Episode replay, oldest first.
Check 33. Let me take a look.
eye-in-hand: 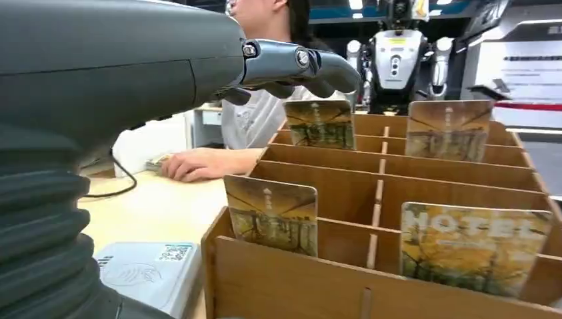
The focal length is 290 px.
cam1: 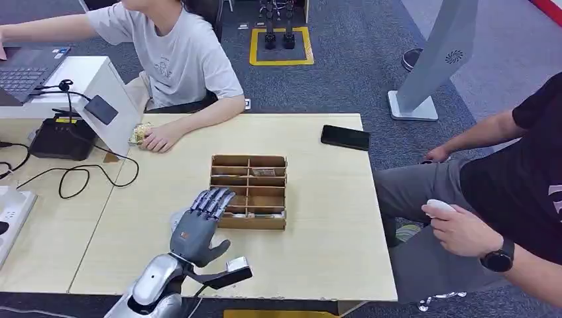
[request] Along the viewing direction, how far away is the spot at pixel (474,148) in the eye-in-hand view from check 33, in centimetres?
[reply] 21.8 centimeters
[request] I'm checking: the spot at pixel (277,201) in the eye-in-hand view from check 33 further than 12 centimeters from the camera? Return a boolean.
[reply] true
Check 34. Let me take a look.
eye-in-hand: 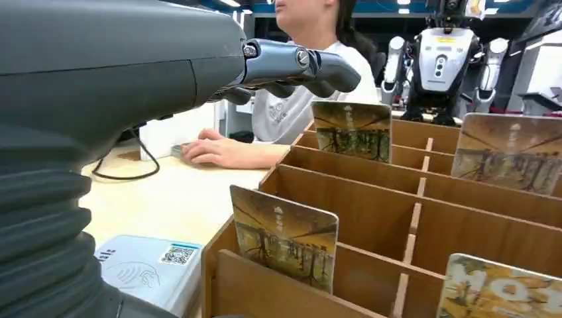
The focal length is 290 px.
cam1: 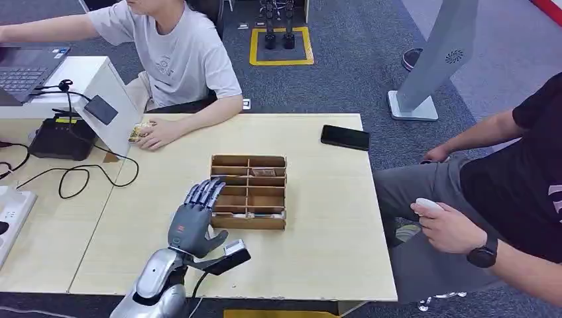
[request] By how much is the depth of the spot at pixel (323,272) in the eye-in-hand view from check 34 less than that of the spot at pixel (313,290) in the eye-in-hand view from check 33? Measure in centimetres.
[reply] 2.8 centimeters
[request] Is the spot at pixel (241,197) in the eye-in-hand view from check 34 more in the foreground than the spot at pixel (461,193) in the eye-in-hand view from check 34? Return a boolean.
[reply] true
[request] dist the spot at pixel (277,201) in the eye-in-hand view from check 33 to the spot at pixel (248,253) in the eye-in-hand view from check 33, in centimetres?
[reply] 4.3 centimeters
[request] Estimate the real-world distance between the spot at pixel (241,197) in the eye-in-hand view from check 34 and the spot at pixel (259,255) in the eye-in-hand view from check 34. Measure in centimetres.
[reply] 3.8 centimeters
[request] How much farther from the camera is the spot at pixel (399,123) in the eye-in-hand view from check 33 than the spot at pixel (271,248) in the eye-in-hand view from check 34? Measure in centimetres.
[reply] 12.8 centimeters
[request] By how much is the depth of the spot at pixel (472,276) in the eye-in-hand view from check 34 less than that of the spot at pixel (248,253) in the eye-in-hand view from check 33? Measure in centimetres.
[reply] 7.8 centimeters
